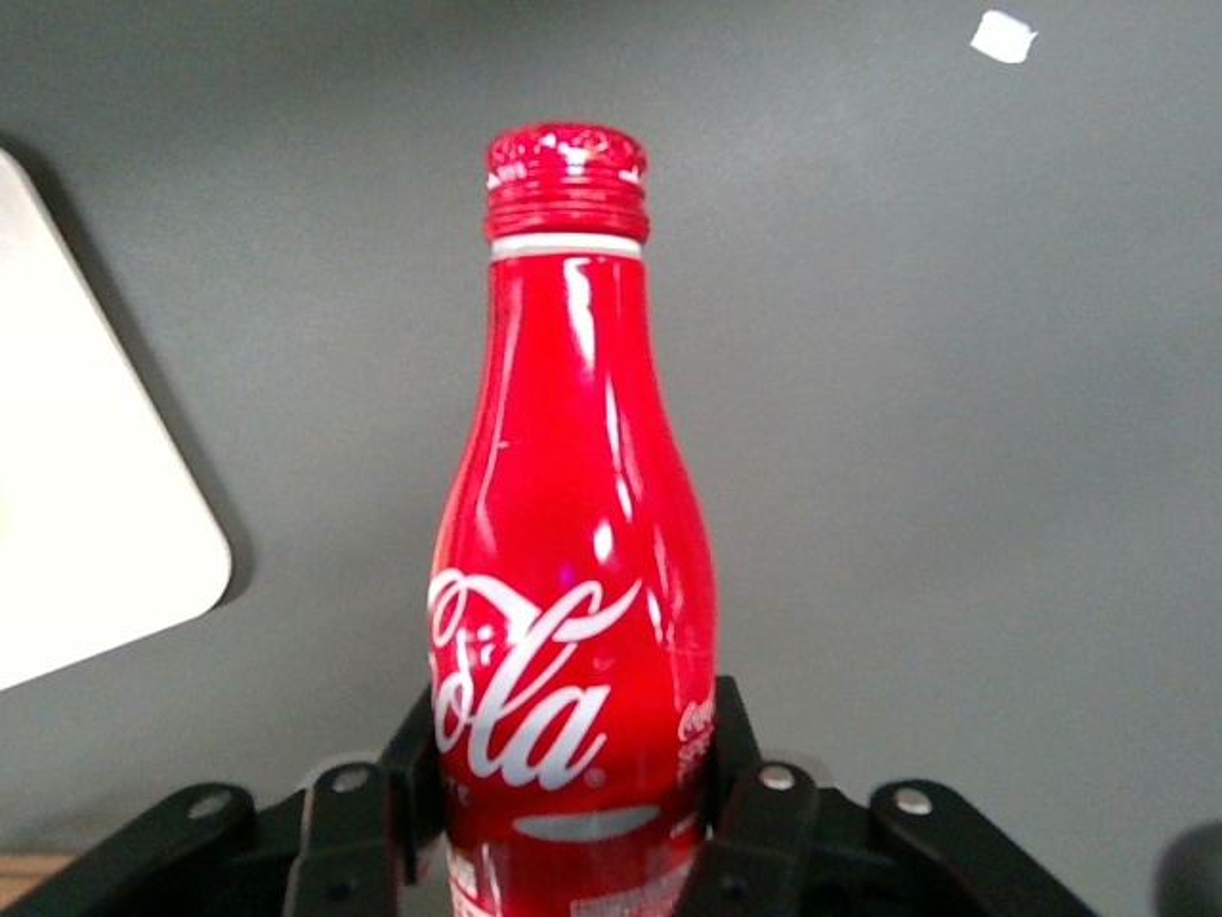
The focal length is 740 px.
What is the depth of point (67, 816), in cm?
44.1
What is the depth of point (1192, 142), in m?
0.39
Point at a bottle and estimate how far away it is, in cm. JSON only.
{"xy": [569, 587], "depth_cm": 11.1}
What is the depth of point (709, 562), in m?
0.13
